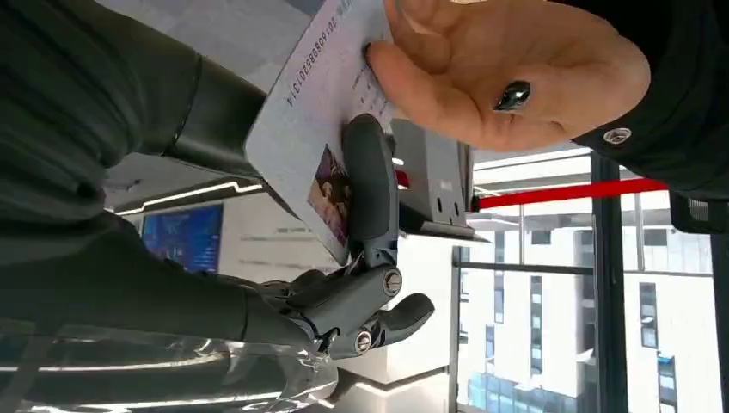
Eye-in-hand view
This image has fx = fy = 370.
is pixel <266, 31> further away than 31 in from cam yes
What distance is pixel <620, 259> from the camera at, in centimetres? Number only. 294.9
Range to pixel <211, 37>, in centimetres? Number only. 201.9
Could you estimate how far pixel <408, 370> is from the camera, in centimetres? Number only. 338.8
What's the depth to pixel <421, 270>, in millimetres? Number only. 3634
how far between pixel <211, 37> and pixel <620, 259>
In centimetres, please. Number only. 331.3
